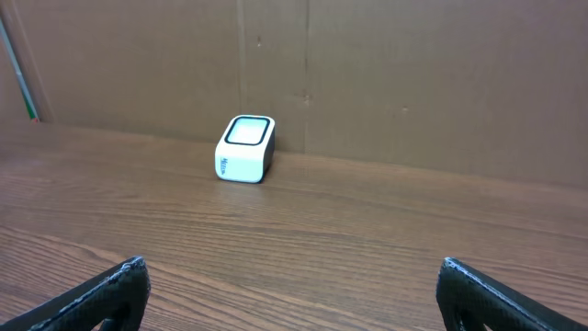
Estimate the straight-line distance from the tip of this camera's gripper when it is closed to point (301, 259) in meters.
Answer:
0.281

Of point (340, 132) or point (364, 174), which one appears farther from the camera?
point (340, 132)

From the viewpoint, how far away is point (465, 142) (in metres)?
0.558

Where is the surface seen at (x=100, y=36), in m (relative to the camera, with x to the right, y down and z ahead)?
(-0.468, -0.314, 0.724)

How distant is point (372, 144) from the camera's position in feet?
2.009

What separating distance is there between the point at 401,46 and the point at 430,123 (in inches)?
6.02

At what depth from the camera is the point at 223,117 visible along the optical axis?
2.283ft

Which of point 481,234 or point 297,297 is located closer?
point 297,297

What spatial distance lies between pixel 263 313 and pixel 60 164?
55.9 centimetres

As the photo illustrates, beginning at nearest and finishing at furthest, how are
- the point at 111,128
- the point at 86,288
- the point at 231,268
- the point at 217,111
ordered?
the point at 86,288 < the point at 231,268 < the point at 217,111 < the point at 111,128

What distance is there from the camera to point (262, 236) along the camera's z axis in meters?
0.401

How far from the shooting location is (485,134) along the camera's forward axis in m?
0.543

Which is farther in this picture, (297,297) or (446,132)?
(446,132)

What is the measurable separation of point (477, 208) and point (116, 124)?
34.37 inches

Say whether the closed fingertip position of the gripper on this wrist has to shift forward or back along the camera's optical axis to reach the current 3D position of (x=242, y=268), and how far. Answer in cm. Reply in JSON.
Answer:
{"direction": "forward", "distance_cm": 25.3}

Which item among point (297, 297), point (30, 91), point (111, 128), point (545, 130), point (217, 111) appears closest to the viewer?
point (297, 297)

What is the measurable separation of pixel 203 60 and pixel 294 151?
28.4cm

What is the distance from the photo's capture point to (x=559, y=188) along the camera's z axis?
52.9 centimetres

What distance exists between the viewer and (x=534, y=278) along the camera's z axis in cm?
33.7

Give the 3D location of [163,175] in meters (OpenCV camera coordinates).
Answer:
(-0.242, 0.021, 0.563)

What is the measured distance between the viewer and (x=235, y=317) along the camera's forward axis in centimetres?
29.0

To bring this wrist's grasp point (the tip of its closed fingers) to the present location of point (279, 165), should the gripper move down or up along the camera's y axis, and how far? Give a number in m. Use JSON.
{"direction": "up", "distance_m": 0.031}

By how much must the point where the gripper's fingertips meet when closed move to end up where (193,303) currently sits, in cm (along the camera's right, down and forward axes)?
(-10.0, 10.9, 20.9)

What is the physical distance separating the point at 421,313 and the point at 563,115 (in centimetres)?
44.7

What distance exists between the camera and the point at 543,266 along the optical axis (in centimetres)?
35.5

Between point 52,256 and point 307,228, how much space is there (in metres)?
0.322

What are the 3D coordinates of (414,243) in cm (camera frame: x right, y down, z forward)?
(16.3, 10.4, 39.1)
